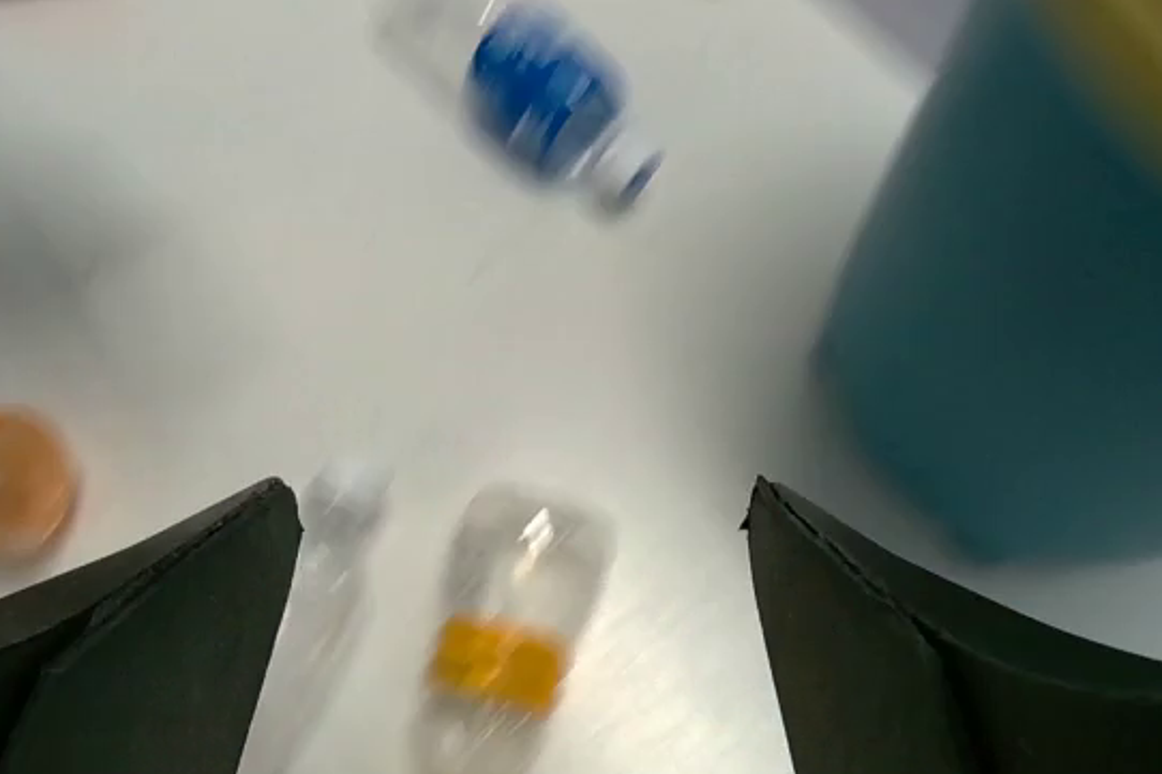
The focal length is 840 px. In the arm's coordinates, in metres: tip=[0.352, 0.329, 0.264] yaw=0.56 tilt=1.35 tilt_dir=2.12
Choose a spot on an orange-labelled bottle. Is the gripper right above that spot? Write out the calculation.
Orange-labelled bottle: pixel (498, 674)
Going straight down, the gripper lands at: (525, 681)
Offset right in the image ≈ -0.011 m
Offset up in the image ≈ 0.002 m
Image right, in the arm's axes = (cos(yaw), sin(yaw)) = (cos(0.56), sin(0.56)) = (0.847, 0.531)
Image up, in the arm's axes = (-sin(yaw), cos(yaw)) = (-0.531, 0.847)
Move = offset right × image right + offset up × image up = -0.011 × (0.847, 0.531) + 0.002 × (-0.531, 0.847) = (-0.010, -0.004) m
New position = tip + move = (0.352, 0.329) + (-0.010, -0.004) = (0.342, 0.325) m
Distance to move = √((-0.010)² + (-0.004)²) = 0.011 m
Lined up (within 0.02 m)? 0.011 < 0.02, so yes
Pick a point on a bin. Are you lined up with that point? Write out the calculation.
Bin: pixel (1051, 266)
Going straight down, the gripper lands at: (525, 681)
Offset right in the image ≈ 0.147 m
Offset up in the image ≈ 0.090 m
Image right, in the arm's axes = (cos(yaw), sin(yaw)) = (cos(0.56), sin(0.56)) = (0.847, 0.531)
Image up, in the arm's axes = (-sin(yaw), cos(yaw)) = (-0.531, 0.847)
Move = offset right × image right + offset up × image up = 0.147 × (0.847, 0.531) + 0.090 × (-0.531, 0.847) = (0.077, 0.154) m
New position = tip + move = (0.352, 0.329) + (0.077, 0.154) = (0.429, 0.483) m
Distance to move = √(0.077² + 0.154²) = 0.172 m
Lined up (within 0.02 m)? 0.172 ≥ 0.02, so no
